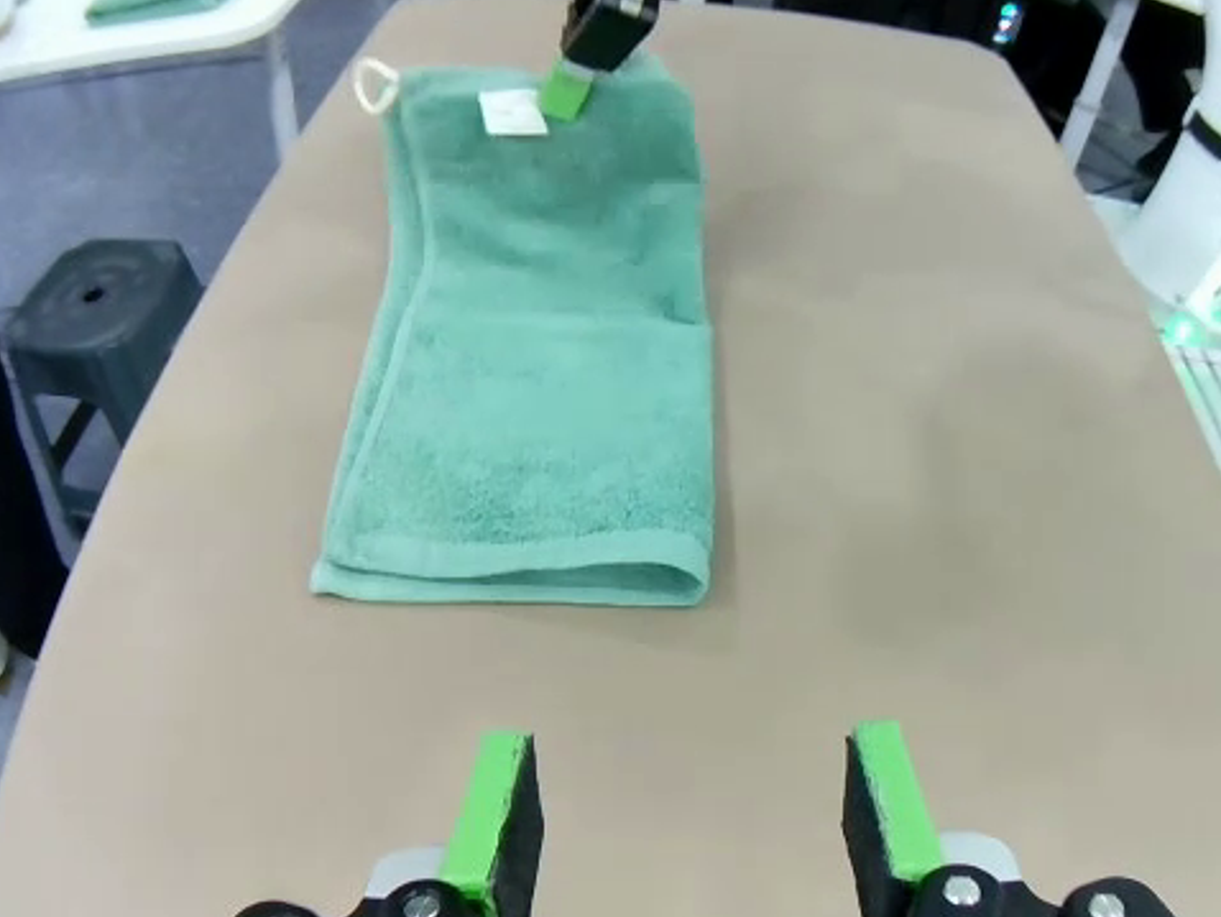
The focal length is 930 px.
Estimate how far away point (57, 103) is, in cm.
231.9
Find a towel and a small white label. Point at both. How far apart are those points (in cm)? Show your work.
Towel: at (527, 445), depth ≈ 43.4 cm
Small white label: at (509, 113), depth ≈ 43.8 cm
Difference in the image plane ≈ 17.4 cm
Depth difference = 43.8 − 43.4 = 0.4 cm
Distance = √(difference in the image plane² + depth difference²) = √(17.4² + 0.4²) = 17.4 cm
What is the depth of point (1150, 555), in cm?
43.8
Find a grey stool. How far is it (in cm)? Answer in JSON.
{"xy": [90, 338], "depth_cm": 107.9}
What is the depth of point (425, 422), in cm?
43.6
